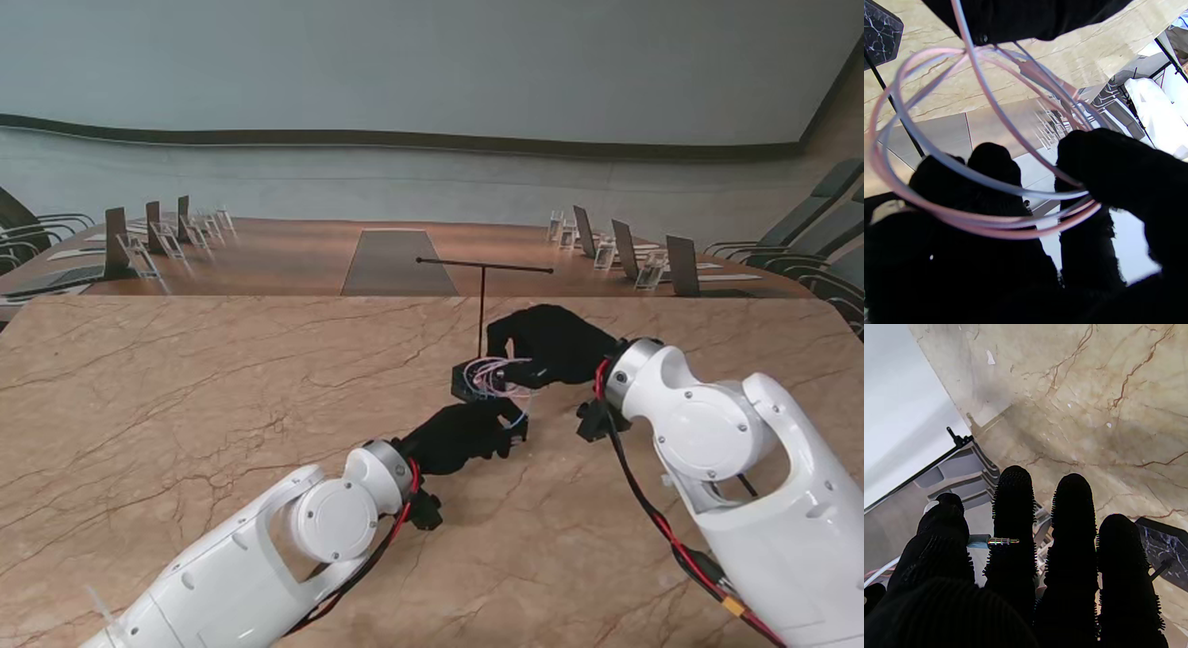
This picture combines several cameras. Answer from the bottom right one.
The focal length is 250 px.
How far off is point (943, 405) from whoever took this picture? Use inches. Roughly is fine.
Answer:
approximately 59 in
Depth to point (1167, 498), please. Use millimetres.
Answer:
approximately 220 mm
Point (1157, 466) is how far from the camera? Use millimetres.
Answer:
approximately 207 mm
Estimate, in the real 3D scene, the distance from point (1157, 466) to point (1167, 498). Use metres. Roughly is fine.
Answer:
approximately 0.03 m
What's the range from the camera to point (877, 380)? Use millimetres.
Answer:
approximately 1240 mm
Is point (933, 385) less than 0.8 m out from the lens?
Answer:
no
